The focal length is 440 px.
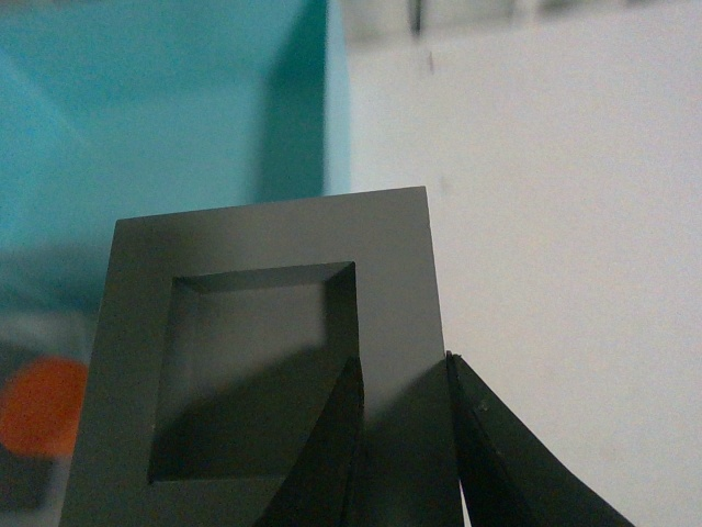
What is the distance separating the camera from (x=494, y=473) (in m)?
0.07

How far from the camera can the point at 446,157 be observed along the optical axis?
13.74 inches

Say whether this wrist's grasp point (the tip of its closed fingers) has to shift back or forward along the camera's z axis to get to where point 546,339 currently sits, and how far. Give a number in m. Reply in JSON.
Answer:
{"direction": "forward", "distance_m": 0.171}

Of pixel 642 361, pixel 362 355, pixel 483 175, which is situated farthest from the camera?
pixel 483 175

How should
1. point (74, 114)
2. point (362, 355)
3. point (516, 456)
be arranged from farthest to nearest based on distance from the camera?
point (74, 114) → point (362, 355) → point (516, 456)

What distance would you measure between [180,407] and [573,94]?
38.1 centimetres

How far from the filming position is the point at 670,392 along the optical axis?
24.6 centimetres

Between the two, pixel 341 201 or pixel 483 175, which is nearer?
pixel 341 201

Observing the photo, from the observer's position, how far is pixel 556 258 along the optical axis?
29.5 cm

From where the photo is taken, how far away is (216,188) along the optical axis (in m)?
0.37

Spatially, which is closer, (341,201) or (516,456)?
(516,456)

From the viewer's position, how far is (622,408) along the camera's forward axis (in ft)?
0.81

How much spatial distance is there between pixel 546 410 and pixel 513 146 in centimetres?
20.0

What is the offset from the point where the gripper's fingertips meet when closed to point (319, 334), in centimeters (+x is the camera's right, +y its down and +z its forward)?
(-1.6, -0.6, 0.8)

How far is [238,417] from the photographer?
10.3 cm

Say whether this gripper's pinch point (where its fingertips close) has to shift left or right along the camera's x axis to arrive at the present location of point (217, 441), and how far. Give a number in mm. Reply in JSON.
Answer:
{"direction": "left", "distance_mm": 39}

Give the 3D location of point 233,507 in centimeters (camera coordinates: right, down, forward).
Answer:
(-2.3, 4.7, 8.6)

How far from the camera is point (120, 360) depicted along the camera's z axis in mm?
101

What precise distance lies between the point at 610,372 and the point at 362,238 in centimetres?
22.5

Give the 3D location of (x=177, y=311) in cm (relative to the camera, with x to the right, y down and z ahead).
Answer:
(-4.3, 1.0, 10.7)

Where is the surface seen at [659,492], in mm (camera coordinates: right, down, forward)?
(161, 117, 226)

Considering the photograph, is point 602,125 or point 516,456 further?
point 602,125

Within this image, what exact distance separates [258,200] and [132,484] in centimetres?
28.9

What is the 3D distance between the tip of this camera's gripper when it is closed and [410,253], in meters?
0.03

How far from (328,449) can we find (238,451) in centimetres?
3.9

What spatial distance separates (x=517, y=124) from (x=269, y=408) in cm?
32.9

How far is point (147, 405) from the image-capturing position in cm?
9.6
